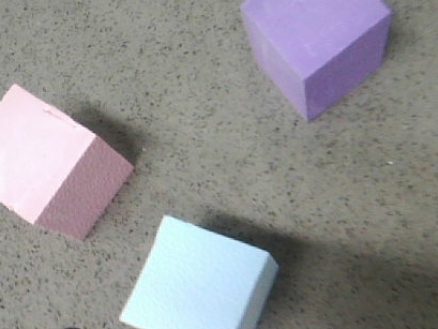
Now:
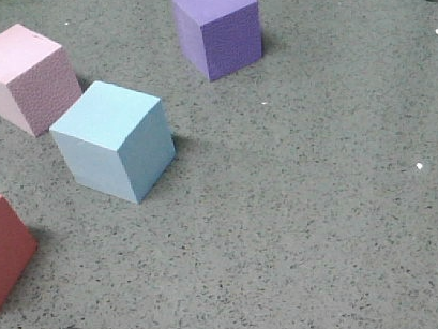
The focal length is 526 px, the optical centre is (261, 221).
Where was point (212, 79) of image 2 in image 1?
[310, 119]
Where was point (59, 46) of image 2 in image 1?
[92, 136]
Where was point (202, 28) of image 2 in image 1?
[306, 81]
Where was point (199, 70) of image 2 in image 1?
[289, 100]
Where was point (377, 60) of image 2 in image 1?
out of view
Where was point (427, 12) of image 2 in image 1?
out of view
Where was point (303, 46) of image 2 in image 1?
out of view
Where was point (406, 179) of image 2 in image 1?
out of view
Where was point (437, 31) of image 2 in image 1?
out of view
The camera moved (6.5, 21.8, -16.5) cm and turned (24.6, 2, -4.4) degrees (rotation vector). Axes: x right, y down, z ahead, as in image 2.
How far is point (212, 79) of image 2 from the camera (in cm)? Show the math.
Same point in image 1: (310, 119)
Lens distortion: small
With the camera's turn undone = (310, 119) rotated by (-24.6, -2, 4.4) degrees = (291, 352)
Shift in y = 352 − 79 = 273 px
Pixels from centre = 352 − 221 = 131 px
Depth = (focal length × move down − pixels from centre × move ahead) ÷ shift = (526 × 21.8 − 131 × (-16.5)) ÷ 273 = (11466.8 − (-2161.5)) ÷ 273 = 13628.3 ÷ 273 = 49.9 cm
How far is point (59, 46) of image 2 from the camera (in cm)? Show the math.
Same point in image 1: (92, 136)
Lens distortion: small
With the camera's turn undone = (92, 136) rotated by (-24.6, -2, 4.4) degrees = (66, 352)
Shift in y = 352 − 46 = 306 px
Pixels from centre = 352 − 221 = 131 px
Depth = (focal length × move down − pixels from centre × move ahead) ÷ shift = (526 × 21.8 − 131 × (-16.5)) ÷ 306 = (11466.8 − (-2161.5)) ÷ 306 = 13628.3 ÷ 306 = 44.5 cm
